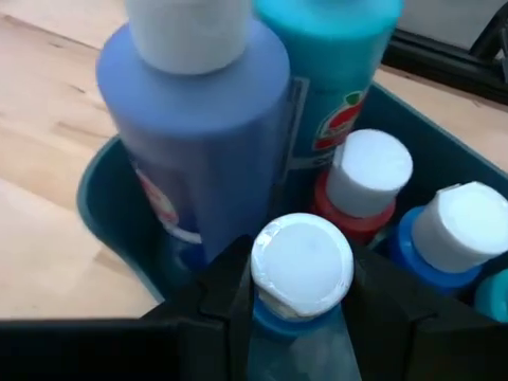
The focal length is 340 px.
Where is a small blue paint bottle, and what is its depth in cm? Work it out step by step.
Pixel: (453, 233)
Endpoints: (427, 204), (481, 267)
Span in pixels = √((481 - 427)² + (267 - 204)²) = 83 px
Physical span ≈ 2.7 cm
Depth = focal length × physical span / span in pixels = 340 × 2.7 / 83 = 11.1 cm
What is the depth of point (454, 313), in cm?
6.1
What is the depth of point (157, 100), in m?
0.079
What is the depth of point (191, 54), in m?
0.072
